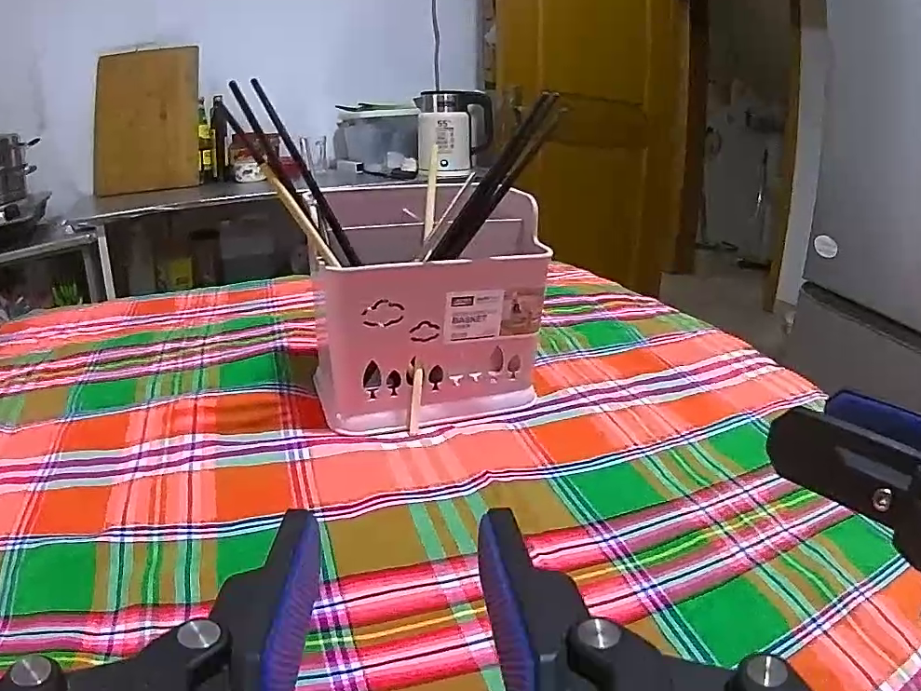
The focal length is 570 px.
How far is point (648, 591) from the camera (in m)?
0.235
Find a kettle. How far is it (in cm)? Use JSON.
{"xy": [458, 135], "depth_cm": 143.6}
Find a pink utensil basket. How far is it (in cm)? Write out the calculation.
Pixel: (464, 319)
Opposite edges: (317, 309), (542, 309)
Size in the image = 542 - 317 = 225 px
Physical size ≈ 14.5 cm
Distance = focal length * physical size / size in the image = 570 * 14.5 / 225 = 36.7 cm
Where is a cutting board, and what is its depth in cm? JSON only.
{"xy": [142, 88], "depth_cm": 140.2}
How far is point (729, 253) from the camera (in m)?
3.436
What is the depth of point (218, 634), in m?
0.078
